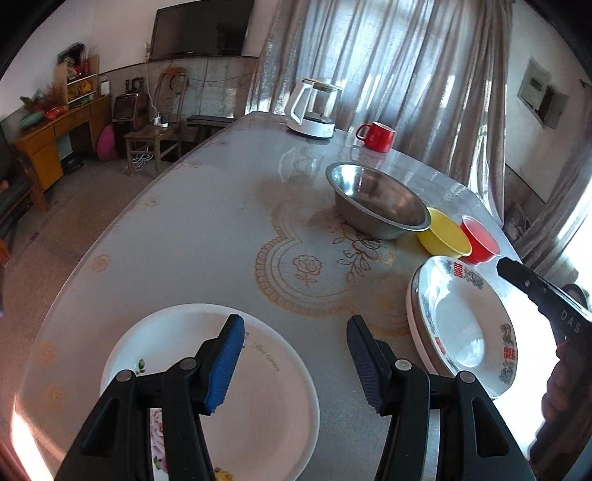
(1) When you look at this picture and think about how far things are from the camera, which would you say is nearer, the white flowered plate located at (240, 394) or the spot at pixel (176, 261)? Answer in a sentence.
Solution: In this photo, of the white flowered plate located at (240, 394) and the spot at pixel (176, 261), the one closer to the camera is the white flowered plate located at (240, 394).
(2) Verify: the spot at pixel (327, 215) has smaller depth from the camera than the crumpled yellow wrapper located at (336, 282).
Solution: I can't spot any crumpled yellow wrapper.
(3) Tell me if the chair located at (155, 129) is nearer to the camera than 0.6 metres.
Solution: no
